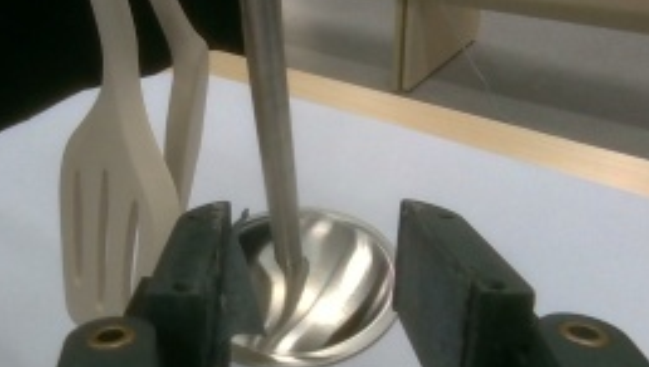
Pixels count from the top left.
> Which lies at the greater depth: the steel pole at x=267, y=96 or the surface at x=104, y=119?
the steel pole at x=267, y=96
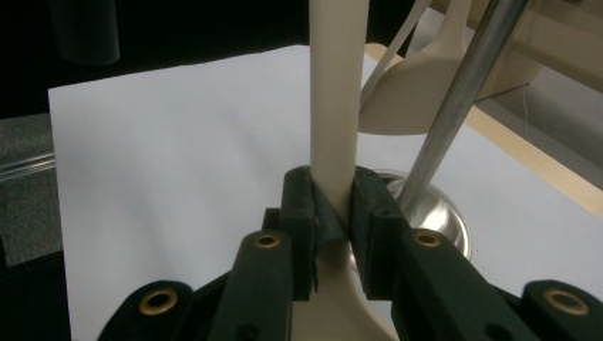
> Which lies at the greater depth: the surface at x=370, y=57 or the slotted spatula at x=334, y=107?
the surface at x=370, y=57
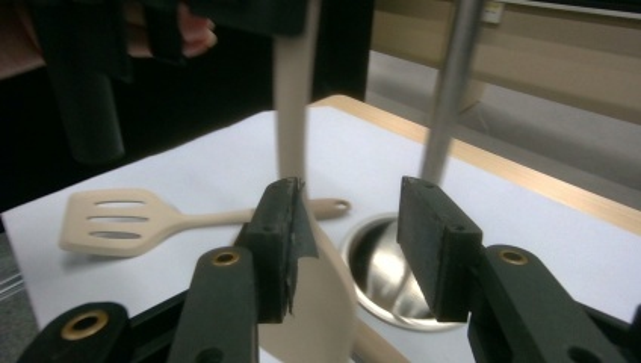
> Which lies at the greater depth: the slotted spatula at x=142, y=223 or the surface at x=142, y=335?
the slotted spatula at x=142, y=223
